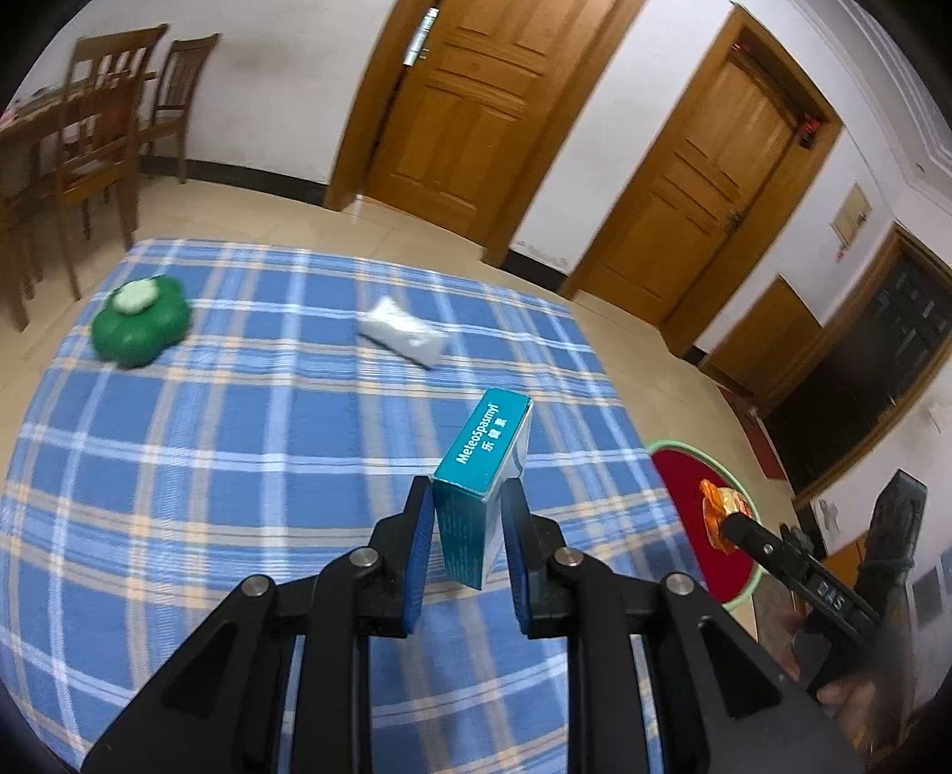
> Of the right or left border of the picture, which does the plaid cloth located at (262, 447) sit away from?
Right.
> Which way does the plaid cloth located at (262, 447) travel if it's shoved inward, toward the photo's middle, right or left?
Right.
